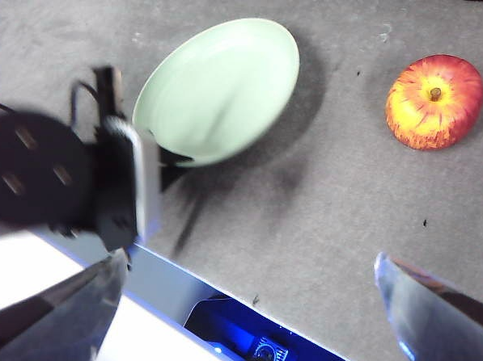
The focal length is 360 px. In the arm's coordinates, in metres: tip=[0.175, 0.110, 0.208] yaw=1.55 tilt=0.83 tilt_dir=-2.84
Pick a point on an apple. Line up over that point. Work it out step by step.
Apple: pixel (435, 101)
Going straight down, the gripper lands at: (327, 312)
Gap right in the image ≈ 0.100 m
Gap up in the image ≈ 0.143 m
Image right, in the arm's axes = (cos(yaw), sin(yaw)) = (cos(1.55), sin(1.55)) = (0.021, 1.000)
Image up, in the arm's axes = (-sin(yaw), cos(yaw)) = (-1.000, 0.021)
Move = gap right × image right + gap up × image up = 0.100 × (0.021, 1.000) + 0.143 × (-1.000, 0.021) = (-0.141, 0.103) m
New position = tip + move = (0.175, 0.110) + (-0.141, 0.103) = (0.034, 0.213) m
Length of the move = √((-0.141)² + 0.103²) = 0.175 m
Already lined up (within 0.02 m)? 0.175 ≥ 0.02, so no
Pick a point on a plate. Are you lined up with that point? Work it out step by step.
Plate: pixel (219, 85)
Going straight down, the gripper lands at: (327, 312)
Gap right in the image ≈ -0.105 m
Gap up in the image ≈ 0.253 m
Image right, in the arm's axes = (cos(yaw), sin(yaw)) = (cos(1.55), sin(1.55)) = (0.021, 1.000)
Image up, in the arm's axes = (-sin(yaw), cos(yaw)) = (-1.000, 0.021)
Move = gap right × image right + gap up × image up = -0.105 × (0.021, 1.000) + 0.253 × (-1.000, 0.021) = (-0.255, -0.100) m
New position = tip + move = (0.175, 0.110) + (-0.255, -0.100) = (-0.080, 0.010) m
Length of the move = √((-0.255)² + (-0.100)²) = 0.274 m
Lined up (within 0.02 m)? 0.274 ≥ 0.02, so no
